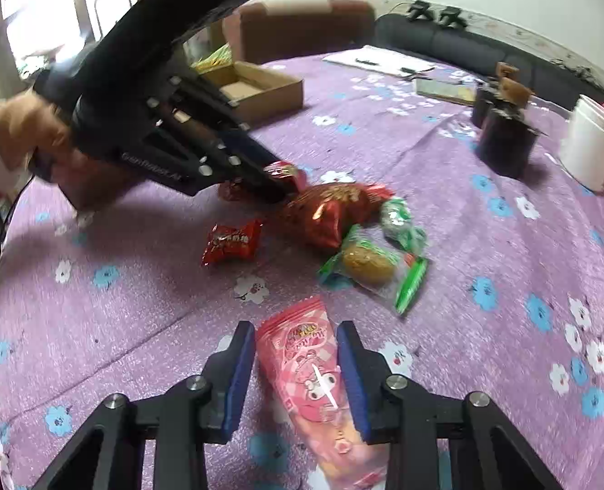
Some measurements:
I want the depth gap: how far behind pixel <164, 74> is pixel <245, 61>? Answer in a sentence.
Depth difference is 1.04 meters.

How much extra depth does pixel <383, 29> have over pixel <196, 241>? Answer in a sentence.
Pixel <383, 29> is farther by 1.03 meters.

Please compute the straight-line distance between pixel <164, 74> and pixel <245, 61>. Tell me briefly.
Straight line: 1.35 meters.

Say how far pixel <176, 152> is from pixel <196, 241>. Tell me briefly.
Close to 0.07 meters.

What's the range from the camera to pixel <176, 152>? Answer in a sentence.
That's 0.13 meters.

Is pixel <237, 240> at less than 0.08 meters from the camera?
nope

